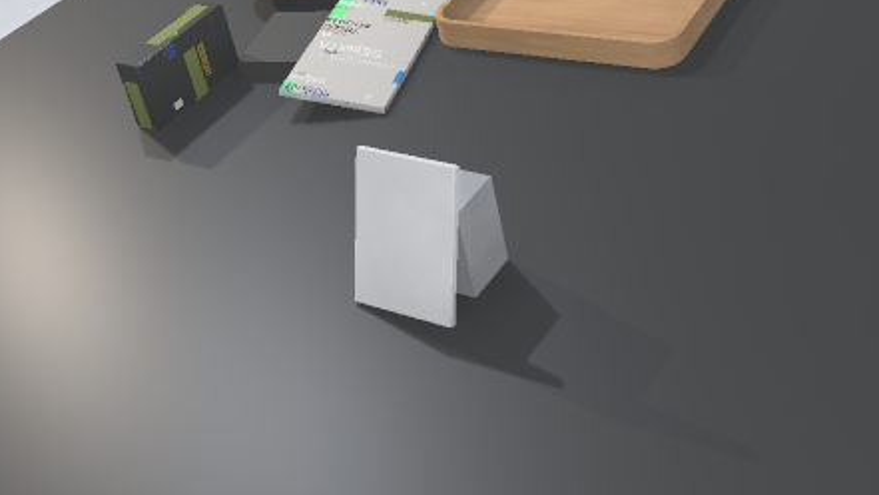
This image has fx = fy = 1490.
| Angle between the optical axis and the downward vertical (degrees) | 54 |
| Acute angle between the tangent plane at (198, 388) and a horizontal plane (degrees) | 0 |
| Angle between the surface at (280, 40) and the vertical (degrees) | 90 |
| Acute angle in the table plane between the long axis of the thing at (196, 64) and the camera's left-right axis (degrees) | 57 |
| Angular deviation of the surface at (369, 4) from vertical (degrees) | 79 |
